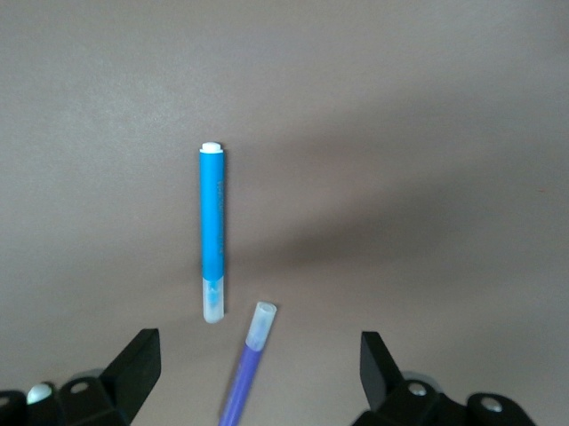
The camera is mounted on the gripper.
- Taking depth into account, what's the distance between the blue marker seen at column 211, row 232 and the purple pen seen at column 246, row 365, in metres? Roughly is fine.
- 0.12 metres.
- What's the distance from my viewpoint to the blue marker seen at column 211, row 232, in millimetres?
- 243 millimetres.
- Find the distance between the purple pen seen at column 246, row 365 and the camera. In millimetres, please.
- 275 millimetres.
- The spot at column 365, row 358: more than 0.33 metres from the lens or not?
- No.
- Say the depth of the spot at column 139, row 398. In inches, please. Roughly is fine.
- 5 inches.
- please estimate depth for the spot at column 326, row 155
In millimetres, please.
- 242 millimetres.
